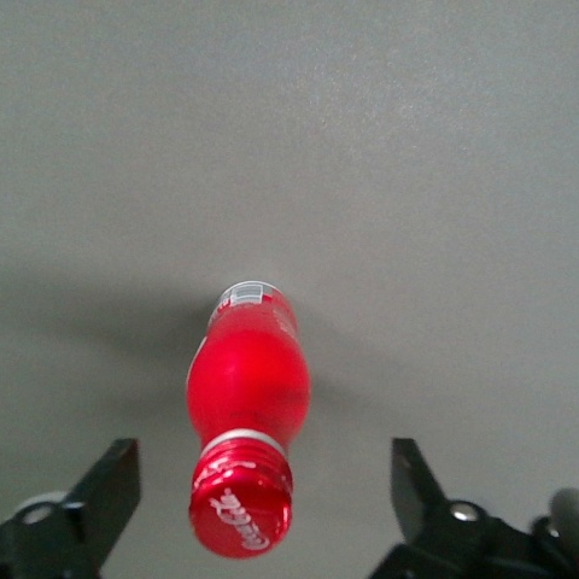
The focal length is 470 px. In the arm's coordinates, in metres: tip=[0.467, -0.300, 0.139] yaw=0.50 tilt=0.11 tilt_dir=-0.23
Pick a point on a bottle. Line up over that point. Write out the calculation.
Bottle: pixel (247, 376)
Where the gripper would land: (259, 449)
Error right in the image ≈ -0.004 m
Error up in the image ≈ 0.025 m
Image right, in the arm's axes = (cos(yaw), sin(yaw)) = (cos(0.50), sin(0.50)) = (0.878, 0.479)
Image up, in the arm's axes = (-sin(yaw), cos(yaw)) = (-0.479, 0.878)
Move = error right × image right + error up × image up = -0.004 × (0.878, 0.479) + 0.025 × (-0.479, 0.878) = (-0.015, 0.020) m
Goal = tip + move = (0.467, -0.300) + (-0.015, 0.020) = (0.452, -0.280) m
Length of the move = √((-0.015)² + 0.020²) = 0.025 m
Lined up to begin with (within 0.02 m)? 0.025 ≥ 0.02, so no
